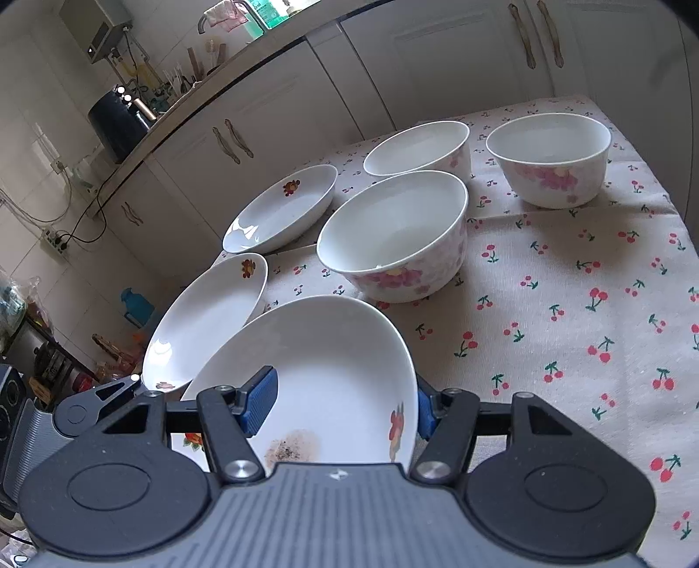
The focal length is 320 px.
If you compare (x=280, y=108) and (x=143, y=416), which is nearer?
(x=143, y=416)

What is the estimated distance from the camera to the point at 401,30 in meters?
0.483

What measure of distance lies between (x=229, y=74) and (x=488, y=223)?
0.746 m

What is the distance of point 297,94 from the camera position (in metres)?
0.678

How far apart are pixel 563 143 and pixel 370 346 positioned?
25.6 centimetres

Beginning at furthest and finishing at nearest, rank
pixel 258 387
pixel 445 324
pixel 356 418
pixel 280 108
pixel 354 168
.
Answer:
pixel 280 108 → pixel 354 168 → pixel 445 324 → pixel 356 418 → pixel 258 387

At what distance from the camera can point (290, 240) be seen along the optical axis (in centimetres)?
37.2

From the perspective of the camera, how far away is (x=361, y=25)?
495 millimetres

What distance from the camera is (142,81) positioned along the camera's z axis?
3.949ft

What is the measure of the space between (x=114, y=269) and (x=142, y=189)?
647mm

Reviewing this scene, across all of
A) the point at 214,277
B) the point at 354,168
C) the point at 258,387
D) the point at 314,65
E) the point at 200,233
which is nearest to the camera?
the point at 258,387

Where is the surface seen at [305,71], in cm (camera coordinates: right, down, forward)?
(-7.8, -53.3, 62.2)

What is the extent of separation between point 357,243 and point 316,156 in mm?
656

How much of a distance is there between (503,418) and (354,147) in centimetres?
53.9

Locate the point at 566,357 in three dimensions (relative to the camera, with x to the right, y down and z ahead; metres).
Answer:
(0.122, 0.031, 0.141)

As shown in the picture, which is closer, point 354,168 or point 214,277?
point 214,277

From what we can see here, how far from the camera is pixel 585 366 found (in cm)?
13.1

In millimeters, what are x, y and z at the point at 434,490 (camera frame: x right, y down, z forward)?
(17, 35, 51)

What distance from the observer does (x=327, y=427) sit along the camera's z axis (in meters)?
0.150

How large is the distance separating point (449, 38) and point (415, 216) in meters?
0.525

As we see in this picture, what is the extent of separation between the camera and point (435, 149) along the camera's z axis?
12.36 inches

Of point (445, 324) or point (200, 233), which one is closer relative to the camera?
point (445, 324)

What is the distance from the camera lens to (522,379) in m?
0.150
